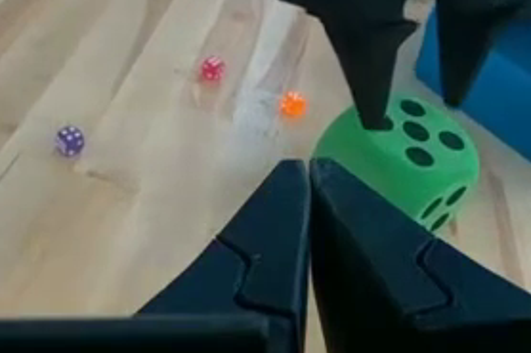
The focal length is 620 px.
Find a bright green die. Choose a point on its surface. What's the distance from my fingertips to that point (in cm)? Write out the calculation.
Where the fingertips would meet: pixel (319, 192), depth ≈ 10.9 cm
Bright green die: pixel (413, 159), depth ≈ 36.0 cm
Ahead = object depth - fingertip depth = 36.0 - 10.9 = 25.1 cm
Right of the fingertips ≈ 7.9 cm
Down from the fingertips ≈ 2.4 cm
Distance = sqrt(ahead^2 + right^2 + down^2) = sqrt(25.1^2 + 7.9^2 + 2.4^2) = 26.4 cm
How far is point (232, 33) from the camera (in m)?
0.565
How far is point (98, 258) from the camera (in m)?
0.348
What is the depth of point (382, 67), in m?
0.332
